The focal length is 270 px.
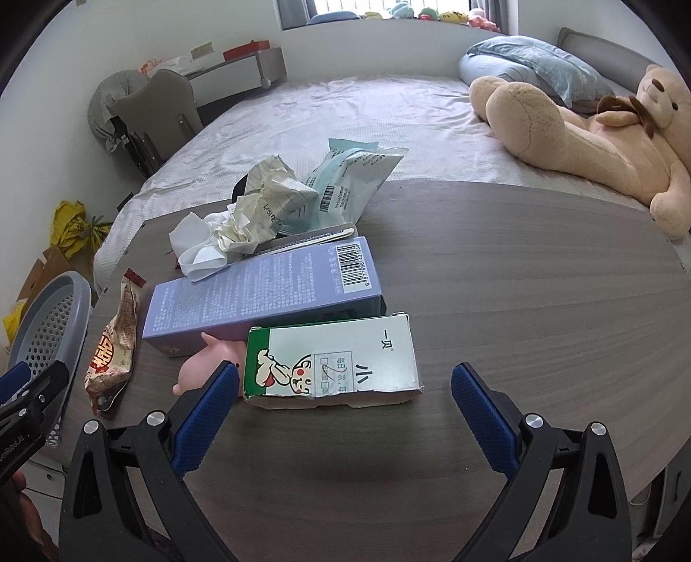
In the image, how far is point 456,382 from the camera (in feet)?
0.352

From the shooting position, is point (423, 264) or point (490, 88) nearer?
point (423, 264)

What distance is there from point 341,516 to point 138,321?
21.4 centimetres

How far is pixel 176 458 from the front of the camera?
5.4 cm

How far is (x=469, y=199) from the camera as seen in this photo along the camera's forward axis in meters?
0.217

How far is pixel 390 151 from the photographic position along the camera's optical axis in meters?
0.196

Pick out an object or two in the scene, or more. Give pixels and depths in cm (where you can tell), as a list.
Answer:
- teal pouch (350, 177): 19.0 cm
- pink pig toy (207, 368)
- lilac box (268, 294): 13.8 cm
- large teddy bear (582, 129)

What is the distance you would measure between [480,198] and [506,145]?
0.406m

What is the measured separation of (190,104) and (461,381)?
1347mm

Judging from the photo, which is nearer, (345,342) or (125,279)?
(345,342)

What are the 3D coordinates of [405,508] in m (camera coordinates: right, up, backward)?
(0.029, -0.104, -0.092)

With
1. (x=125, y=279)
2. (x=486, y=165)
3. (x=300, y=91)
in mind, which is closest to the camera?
(x=125, y=279)

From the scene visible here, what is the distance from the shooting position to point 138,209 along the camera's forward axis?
0.501 m

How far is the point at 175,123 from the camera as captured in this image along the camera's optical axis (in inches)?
34.40

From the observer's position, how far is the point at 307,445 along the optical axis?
118 millimetres

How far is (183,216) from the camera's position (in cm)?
26.3

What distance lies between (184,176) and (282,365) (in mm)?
685

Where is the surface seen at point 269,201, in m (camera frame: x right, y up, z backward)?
(-0.052, 0.060, -0.170)
